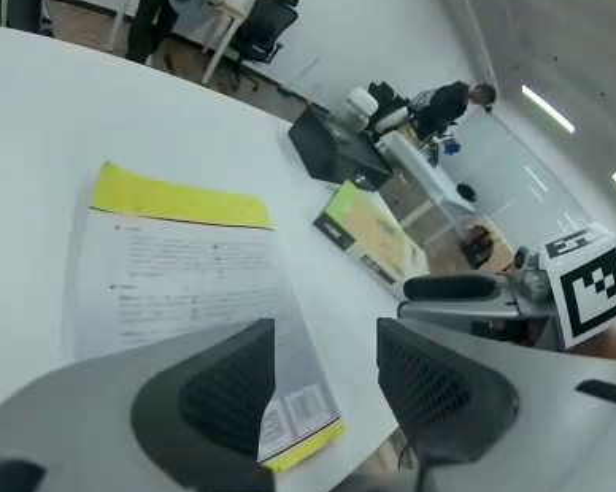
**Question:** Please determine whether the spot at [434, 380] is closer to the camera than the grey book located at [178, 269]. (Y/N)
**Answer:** Y.

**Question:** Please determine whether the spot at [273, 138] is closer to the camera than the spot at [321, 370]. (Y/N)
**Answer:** N.

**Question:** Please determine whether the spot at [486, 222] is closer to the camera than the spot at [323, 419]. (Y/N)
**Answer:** N.

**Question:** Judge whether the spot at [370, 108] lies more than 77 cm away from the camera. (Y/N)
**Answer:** N.

